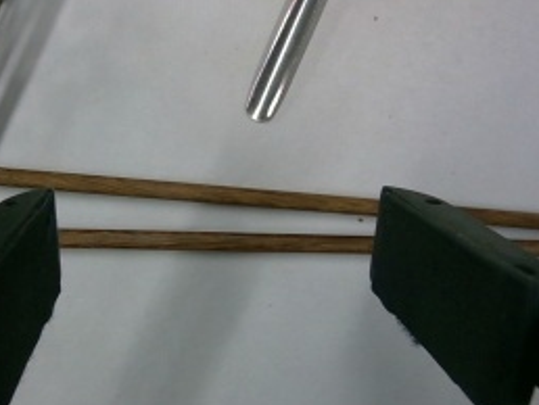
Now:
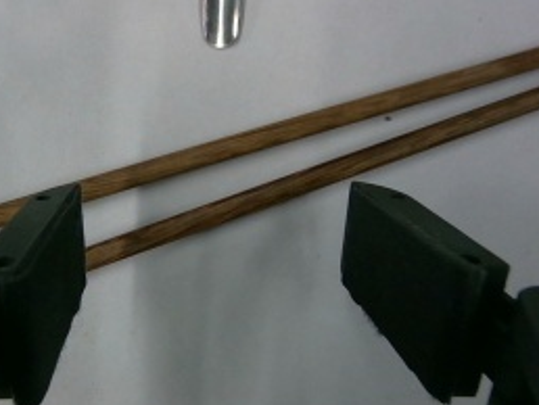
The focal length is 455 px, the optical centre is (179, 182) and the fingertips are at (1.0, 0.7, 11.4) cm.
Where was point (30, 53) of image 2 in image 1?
[113, 69]
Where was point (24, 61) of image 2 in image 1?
[106, 74]
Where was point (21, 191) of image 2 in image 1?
[65, 167]
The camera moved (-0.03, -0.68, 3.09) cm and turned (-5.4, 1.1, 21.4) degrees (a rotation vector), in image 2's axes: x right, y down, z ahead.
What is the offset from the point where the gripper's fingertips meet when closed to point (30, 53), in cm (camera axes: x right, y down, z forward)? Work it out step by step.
Same point in image 1: (113, 69)
Lens distortion: small
Corrected for the turn = (113, 69) rotated by (5.4, -1.1, -21.4) degrees = (57, 58)
Shift in x = 57 - 30 = 27 px
Pixels from centre = 57 - 179 = -122 px
Depth = (focal length × move right - pixels from centre × move ahead) / shift = (455 × (-0.03) - (-122) × 3.09) / 27 = (-13.65 - (-376.98)) / 27 = 363.33 / 27 = 13.5 cm
Right of the camera = (x - centre x) × depth / focal length = (30 - 179) × 13.5 / 455 = -4.4 cm
Down from the camera = (y - centre y) × depth / focal length = (53 - 182) × 13.5 / 455 = -3.8 cm
Offset = (right, down, depth) - fingertips = (-4.4, -3.8, 13.5) - (1.0, 0.7, 11.4) = (-5.4, -4.5, 2.1) cm
Would closing now pinch that exact spot? no
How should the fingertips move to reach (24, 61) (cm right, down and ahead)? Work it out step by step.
Same point in image 1: (106, 74)
Lens distortion: small
Corrected for the turn = (106, 74) rotated by (5.4, -1.1, -21.4) degrees = (52, 65)
Shift in x = 52 - 24 = 28 px
Pixels from centre = 52 - 179 = -127 px
Depth = (focal length × move right - pixels from centre × move ahead) / shift = (455 × (-0.03) - (-127) × 3.09) / 28 = (-13.65 - (-392.43)) / 28 = 378.78 / 28 = 13.5 cm
Right of the camera = (x - centre x) × depth / focal length = (24 - 179) × 13.5 / 455 = -4.6 cm
Down from the camera = (y - centre y) × depth / focal length = (61 - 182) × 13.5 / 455 = -3.6 cm
Offset = (right, down, depth) - fingertips = (-4.6, -3.6, 13.5) - (1.0, 0.7, 11.4) = (-5.6, -4.3, 2.1) cm
Would closing now pinch that exact spot? no
